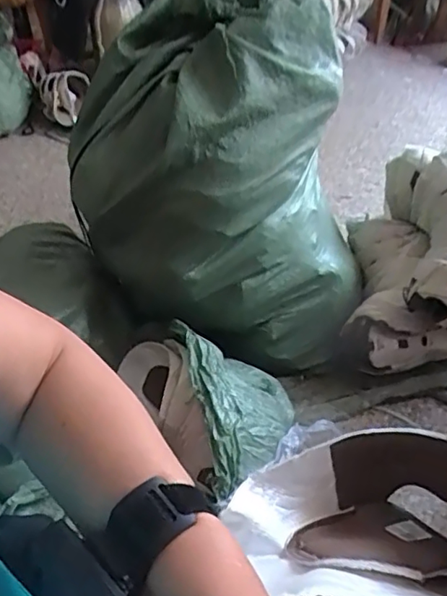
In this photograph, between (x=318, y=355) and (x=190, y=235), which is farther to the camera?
(x=318, y=355)

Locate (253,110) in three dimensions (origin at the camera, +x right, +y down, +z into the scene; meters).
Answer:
(0.044, -0.273, 0.858)

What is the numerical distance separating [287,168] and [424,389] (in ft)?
1.550

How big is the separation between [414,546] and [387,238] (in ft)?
2.571

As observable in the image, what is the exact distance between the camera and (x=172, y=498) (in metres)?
0.292

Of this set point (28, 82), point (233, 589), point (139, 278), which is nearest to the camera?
point (233, 589)

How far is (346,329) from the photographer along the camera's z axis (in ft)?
3.481

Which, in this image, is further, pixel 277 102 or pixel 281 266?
pixel 281 266

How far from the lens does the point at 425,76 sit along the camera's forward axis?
7.096ft

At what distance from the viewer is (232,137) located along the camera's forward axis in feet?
2.817

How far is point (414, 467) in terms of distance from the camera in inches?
17.39

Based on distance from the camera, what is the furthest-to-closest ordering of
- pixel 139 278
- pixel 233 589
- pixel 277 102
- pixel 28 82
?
1. pixel 28 82
2. pixel 139 278
3. pixel 277 102
4. pixel 233 589

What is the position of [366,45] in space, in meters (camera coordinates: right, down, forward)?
(0.606, -1.066, 2.521)

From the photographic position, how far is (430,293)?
940mm

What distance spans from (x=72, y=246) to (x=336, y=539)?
2.756 ft

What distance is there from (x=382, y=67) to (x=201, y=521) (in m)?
2.461

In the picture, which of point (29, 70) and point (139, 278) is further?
point (29, 70)

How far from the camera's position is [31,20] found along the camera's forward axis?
2342 millimetres

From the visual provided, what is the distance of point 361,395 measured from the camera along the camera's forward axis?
104.0 cm

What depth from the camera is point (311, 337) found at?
41.01 inches

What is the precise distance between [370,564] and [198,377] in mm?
515

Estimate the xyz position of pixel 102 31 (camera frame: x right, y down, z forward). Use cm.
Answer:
(-42.6, -93.4, 206.4)

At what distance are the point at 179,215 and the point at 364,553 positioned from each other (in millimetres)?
612
